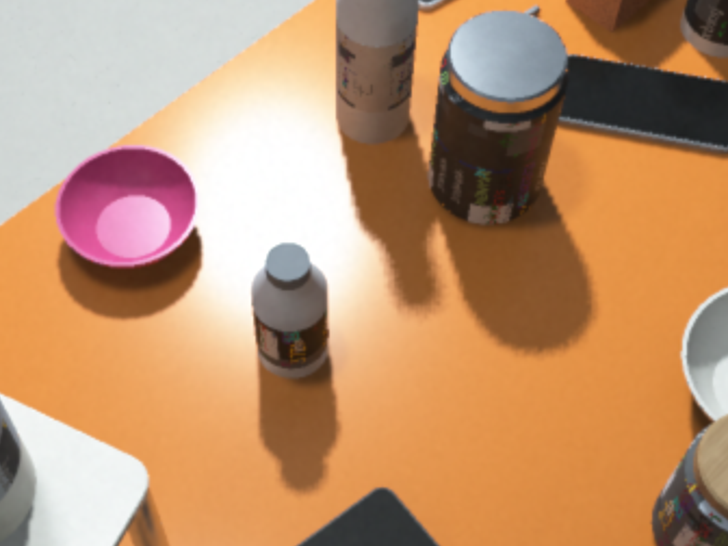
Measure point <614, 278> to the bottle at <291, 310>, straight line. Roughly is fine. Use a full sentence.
The direct distance between point <614, 278> and the bottle at <291, 310> works out to 10 inches.
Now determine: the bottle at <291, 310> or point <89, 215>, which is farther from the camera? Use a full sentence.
Comparing the bottle at <291, 310> with point <89, 215>, the object at greater depth is point <89, 215>.
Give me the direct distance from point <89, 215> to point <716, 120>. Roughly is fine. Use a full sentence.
Point <89, 215> and point <716, 120> sit about 20 inches from each other.
